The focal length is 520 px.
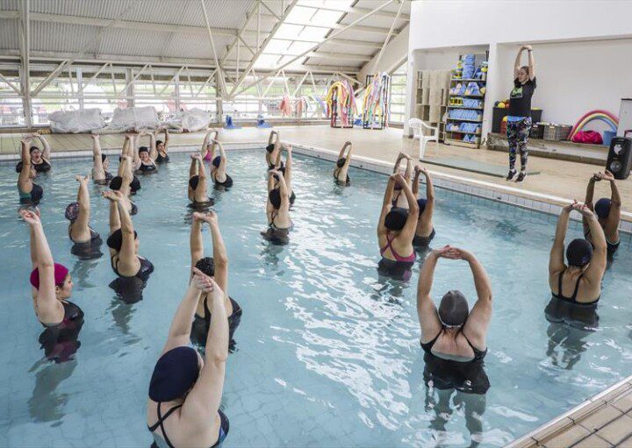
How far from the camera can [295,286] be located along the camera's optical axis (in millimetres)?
5238

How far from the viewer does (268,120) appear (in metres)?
22.7

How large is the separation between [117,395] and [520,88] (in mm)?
7385

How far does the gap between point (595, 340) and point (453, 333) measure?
1735 mm

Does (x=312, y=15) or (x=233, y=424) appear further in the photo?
(x=312, y=15)

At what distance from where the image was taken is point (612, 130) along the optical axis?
38.3 feet

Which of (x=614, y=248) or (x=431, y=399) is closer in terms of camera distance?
(x=431, y=399)

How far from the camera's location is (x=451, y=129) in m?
15.2

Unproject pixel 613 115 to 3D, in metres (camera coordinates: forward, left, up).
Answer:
(11.71, -6.72, 2.46)

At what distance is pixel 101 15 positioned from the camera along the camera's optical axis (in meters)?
16.0

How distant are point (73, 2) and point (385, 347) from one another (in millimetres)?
15390

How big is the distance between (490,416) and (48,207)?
7.23 metres

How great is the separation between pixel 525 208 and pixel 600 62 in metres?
6.23

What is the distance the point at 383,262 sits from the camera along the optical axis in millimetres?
5293

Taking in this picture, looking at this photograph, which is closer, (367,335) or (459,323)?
(459,323)

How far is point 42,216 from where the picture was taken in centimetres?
745

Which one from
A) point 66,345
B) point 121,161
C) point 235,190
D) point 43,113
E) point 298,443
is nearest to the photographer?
point 298,443

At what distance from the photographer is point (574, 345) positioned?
4082mm

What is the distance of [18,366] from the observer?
3672 millimetres

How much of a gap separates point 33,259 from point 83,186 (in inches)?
54.1

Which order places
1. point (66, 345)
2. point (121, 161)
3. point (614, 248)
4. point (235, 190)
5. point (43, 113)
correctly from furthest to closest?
point (43, 113) > point (235, 190) > point (121, 161) > point (614, 248) > point (66, 345)

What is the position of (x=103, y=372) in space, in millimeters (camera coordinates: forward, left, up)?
(3648, 1500, -1046)

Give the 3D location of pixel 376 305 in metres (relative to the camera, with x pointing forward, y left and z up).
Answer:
(4.79, -0.56, -0.76)
